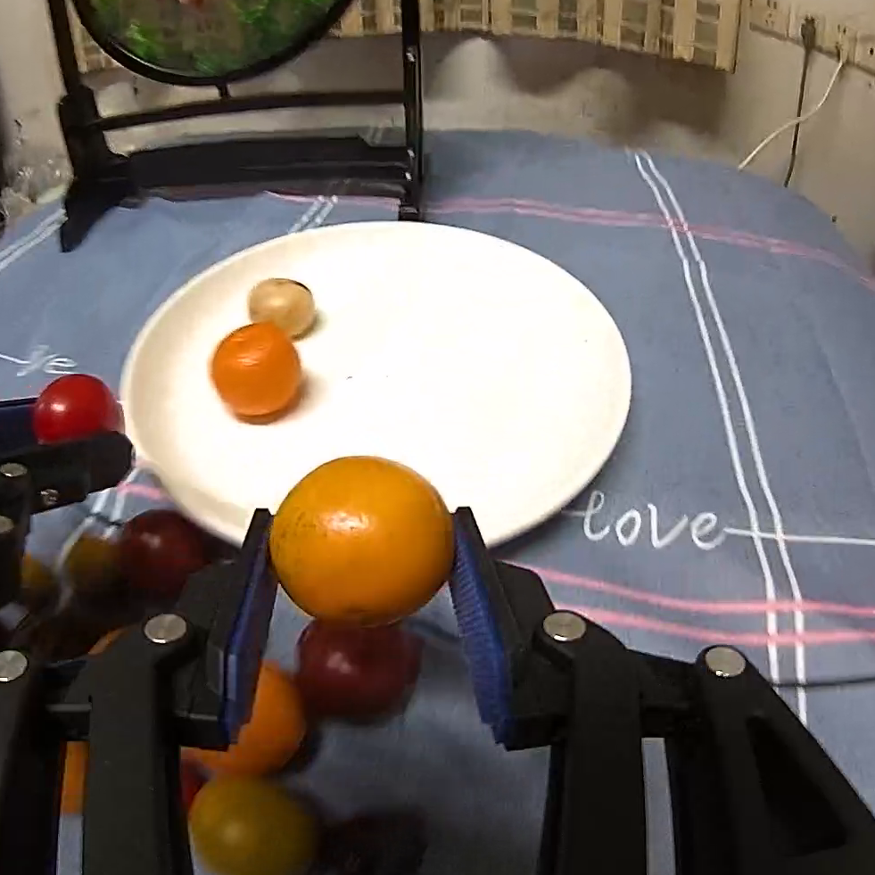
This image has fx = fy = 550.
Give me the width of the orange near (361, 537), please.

3.6 centimetres

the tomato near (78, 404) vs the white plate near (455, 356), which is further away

the white plate

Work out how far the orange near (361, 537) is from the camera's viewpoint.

9.8 centimetres

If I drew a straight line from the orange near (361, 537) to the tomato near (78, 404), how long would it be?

10.7 centimetres

